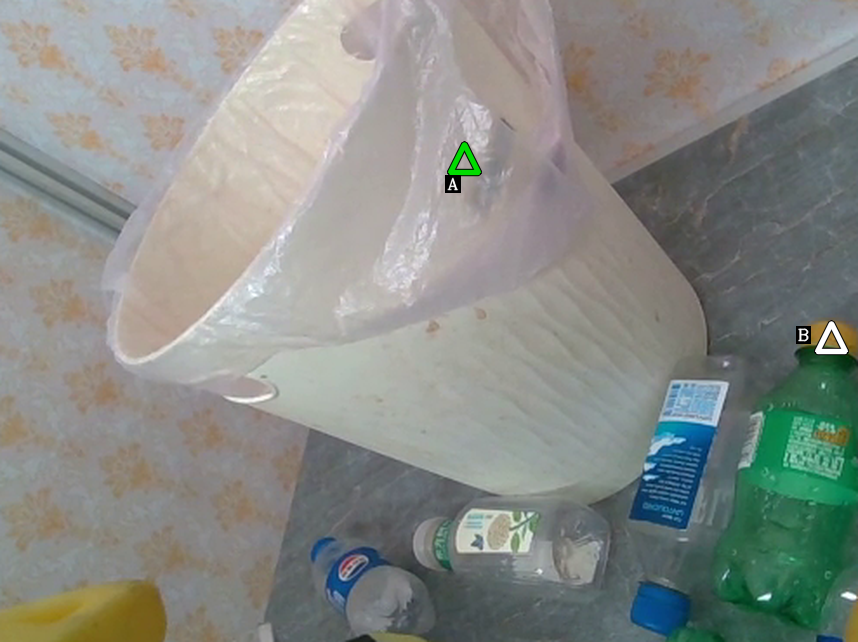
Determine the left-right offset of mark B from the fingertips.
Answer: 17.6 cm to the right
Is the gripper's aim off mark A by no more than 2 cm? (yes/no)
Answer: no
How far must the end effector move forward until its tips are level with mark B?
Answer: 26.6 cm
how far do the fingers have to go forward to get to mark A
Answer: 20.3 cm
